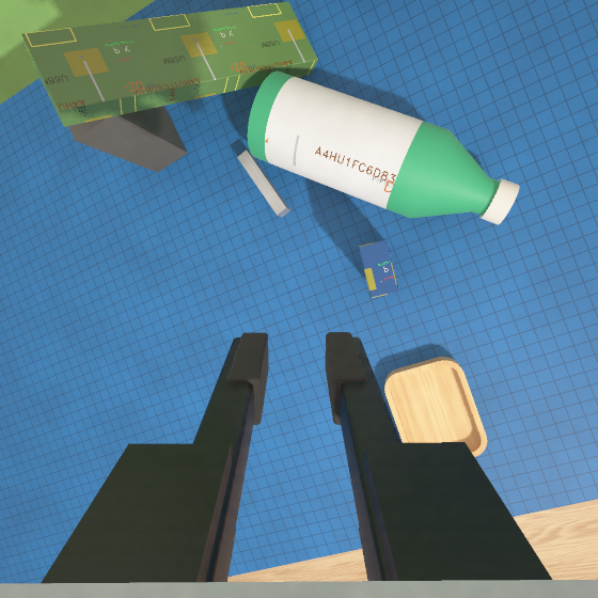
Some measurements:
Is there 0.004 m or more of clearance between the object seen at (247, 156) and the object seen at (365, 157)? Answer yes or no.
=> Yes.
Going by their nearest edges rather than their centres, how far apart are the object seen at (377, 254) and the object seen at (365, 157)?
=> 0.023 m.
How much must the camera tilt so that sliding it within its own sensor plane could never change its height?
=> 14 deg.
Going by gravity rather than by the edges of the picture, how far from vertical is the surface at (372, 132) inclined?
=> 79 deg.
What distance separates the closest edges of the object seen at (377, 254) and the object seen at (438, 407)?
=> 0.068 m.
